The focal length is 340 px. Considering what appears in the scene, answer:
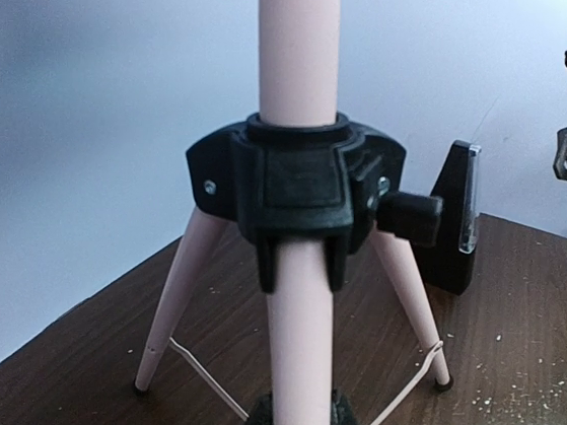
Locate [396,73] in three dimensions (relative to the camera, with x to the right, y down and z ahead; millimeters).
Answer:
(246, -312, 690)

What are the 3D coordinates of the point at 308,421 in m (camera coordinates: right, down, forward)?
(0.006, 0.049, 0.069)

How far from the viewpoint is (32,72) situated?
31.1 cm

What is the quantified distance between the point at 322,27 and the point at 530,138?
0.730 metres

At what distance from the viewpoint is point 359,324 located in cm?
39.1

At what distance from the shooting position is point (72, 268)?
412 millimetres

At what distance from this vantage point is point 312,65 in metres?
0.069

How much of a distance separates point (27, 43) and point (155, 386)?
0.419 meters

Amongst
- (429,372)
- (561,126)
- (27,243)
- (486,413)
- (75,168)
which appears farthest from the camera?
(561,126)

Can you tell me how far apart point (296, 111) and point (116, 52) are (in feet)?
1.476

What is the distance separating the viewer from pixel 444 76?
2.079ft

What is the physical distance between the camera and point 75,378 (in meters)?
0.309

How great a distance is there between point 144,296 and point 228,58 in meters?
0.438

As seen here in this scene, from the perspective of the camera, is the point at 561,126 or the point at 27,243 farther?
the point at 561,126

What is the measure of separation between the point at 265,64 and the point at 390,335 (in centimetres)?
37.1

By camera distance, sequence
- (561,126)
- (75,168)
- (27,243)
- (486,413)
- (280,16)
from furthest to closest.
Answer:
(561,126) → (75,168) → (27,243) → (486,413) → (280,16)

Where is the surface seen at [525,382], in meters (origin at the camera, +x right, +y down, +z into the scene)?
(0.273, 0.188, 0.282)

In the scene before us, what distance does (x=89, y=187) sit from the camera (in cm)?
41.8

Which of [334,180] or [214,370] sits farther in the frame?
[214,370]

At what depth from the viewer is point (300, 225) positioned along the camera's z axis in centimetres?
6.5

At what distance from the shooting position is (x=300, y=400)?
0.223ft

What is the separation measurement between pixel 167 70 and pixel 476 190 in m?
0.480
